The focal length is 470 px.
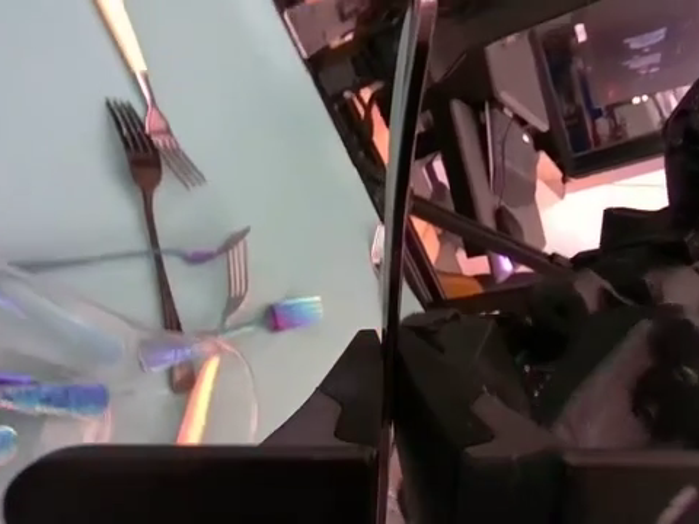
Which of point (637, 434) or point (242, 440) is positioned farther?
point (242, 440)

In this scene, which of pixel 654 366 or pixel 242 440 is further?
pixel 242 440

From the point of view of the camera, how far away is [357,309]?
53.6 centimetres

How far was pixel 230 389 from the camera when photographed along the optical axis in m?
0.36

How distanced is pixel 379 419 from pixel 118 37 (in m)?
0.36

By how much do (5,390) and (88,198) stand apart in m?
0.12

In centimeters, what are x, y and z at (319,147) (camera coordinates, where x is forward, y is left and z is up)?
(53.0, 3.4, 12.8)

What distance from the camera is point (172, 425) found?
12.06 inches

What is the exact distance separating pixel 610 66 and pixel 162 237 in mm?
1003

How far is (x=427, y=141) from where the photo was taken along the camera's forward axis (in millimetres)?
916

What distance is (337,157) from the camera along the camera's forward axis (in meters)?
0.56

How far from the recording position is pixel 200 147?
1.240 feet

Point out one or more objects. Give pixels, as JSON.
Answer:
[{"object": "thin handle", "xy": [391, 382]}]

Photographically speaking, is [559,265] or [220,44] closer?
[220,44]

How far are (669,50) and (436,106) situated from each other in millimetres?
480

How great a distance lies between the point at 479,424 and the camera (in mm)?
63

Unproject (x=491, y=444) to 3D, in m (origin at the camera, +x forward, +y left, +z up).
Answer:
(0.058, -0.017, -0.022)

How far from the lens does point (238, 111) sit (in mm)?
426
